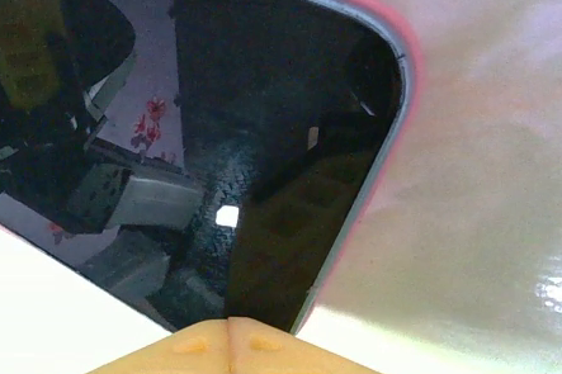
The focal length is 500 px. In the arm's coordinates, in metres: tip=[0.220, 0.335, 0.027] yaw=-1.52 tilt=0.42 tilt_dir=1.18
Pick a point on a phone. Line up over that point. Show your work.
Phone: pixel (170, 105)
Going straight down, the gripper lands at: (247, 315)
Gap right in the image ≈ -0.014 m
Gap up in the image ≈ 0.043 m
Image right, in the arm's axes = (cos(yaw), sin(yaw)) = (cos(-1.52), sin(-1.52)) = (0.051, -0.999)
Image up, in the arm's axes = (-sin(yaw), cos(yaw)) = (0.999, 0.051)
Move = gap right * image right + gap up * image up = -0.014 * (0.051, -0.999) + 0.043 * (0.999, 0.051) = (0.042, 0.016) m
Target = tip + move = (0.220, 0.335) + (0.042, 0.016) = (0.262, 0.351) m
Distance to move = sqrt(0.042^2 + 0.016^2) = 0.045 m
Lined up before the move (within 0.02 m)? 0.045 >= 0.02, so no
